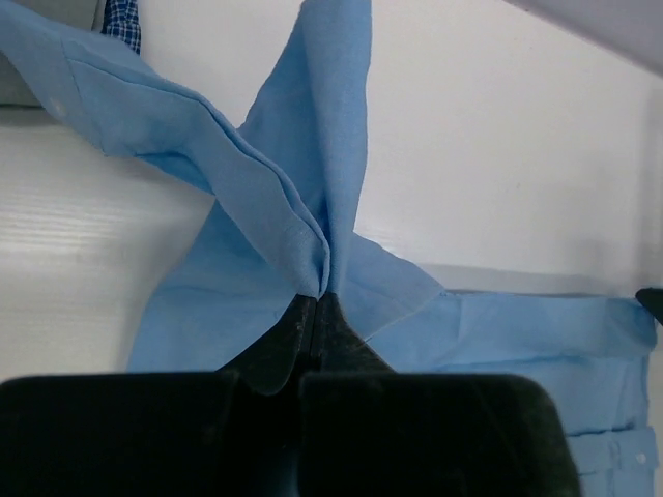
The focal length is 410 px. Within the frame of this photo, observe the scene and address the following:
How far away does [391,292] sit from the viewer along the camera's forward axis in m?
0.359

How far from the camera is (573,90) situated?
47.4 cm

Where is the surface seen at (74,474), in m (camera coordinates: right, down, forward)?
(-0.019, 0.016, 0.029)

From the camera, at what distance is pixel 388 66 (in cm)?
36.6

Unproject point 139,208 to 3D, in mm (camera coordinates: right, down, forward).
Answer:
(-136, -32, 281)

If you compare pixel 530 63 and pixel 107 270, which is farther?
pixel 530 63

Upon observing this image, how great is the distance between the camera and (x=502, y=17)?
1.396 ft

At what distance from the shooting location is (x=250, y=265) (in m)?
0.303

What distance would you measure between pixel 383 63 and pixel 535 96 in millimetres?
197

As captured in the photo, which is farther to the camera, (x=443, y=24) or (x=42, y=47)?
(x=443, y=24)

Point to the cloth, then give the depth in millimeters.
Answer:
(301, 217), 158 millimeters

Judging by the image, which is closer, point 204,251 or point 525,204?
point 204,251

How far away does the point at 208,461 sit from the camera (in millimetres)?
33

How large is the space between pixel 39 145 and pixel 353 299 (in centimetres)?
24.6

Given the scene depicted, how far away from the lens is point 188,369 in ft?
0.939

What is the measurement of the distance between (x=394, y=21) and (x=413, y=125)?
95mm

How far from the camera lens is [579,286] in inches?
19.04

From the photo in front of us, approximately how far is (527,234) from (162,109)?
389mm
